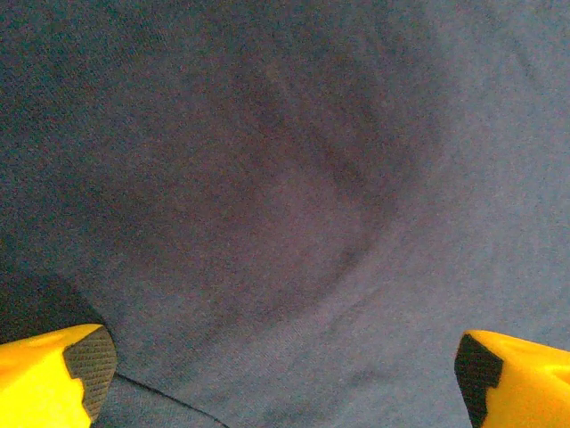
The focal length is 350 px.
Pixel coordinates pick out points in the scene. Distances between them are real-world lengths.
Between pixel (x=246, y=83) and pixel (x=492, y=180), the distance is 124 mm.
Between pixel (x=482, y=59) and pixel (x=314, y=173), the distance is 90 mm.
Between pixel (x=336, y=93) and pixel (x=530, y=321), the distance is 181 mm.
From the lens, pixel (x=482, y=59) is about 140 mm away.
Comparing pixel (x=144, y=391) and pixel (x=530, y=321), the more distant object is pixel (x=530, y=321).
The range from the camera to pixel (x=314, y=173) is 115 mm.
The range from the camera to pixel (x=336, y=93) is 113 mm.
